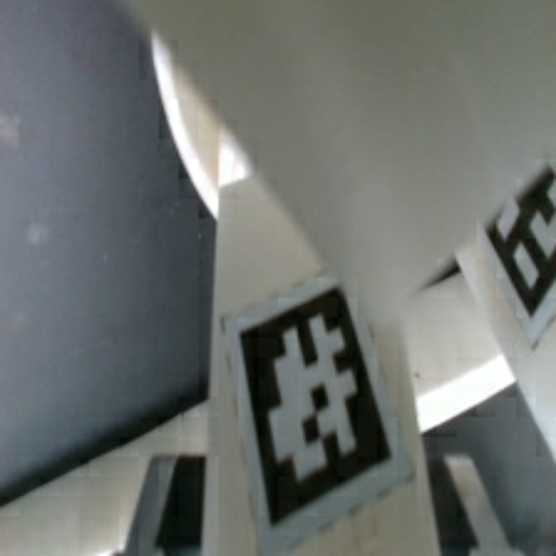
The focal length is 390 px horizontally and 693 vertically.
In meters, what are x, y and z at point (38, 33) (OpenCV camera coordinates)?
(-0.070, -0.039, 0.112)

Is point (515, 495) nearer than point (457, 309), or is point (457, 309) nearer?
point (457, 309)

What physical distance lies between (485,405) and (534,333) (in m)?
0.201

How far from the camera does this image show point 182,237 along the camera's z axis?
0.504 feet

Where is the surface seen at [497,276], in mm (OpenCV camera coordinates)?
(47, 0, 87)

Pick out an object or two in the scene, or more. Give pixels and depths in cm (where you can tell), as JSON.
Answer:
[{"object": "seat disc", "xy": [199, 130], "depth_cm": 10.2}, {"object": "held leg block", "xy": [309, 398]}]

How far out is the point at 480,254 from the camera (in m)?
0.090

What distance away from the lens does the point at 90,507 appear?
197mm

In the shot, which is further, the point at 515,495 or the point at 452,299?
the point at 515,495

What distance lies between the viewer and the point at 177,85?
9.2 cm

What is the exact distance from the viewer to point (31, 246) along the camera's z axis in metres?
0.144

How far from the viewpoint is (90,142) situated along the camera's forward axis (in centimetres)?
13.0

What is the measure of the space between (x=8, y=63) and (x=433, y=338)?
173 millimetres

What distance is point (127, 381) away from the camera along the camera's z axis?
18.5 cm

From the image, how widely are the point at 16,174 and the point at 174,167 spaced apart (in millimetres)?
51

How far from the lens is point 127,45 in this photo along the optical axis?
0.118 meters

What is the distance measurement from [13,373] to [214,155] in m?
0.123
